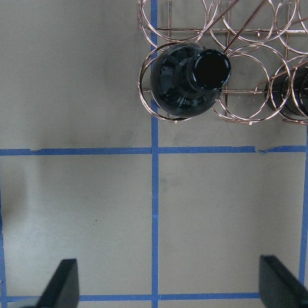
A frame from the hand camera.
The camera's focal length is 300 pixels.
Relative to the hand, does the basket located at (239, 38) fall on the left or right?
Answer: Right.
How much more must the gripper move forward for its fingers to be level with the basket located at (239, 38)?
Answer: 29.2 centimetres.
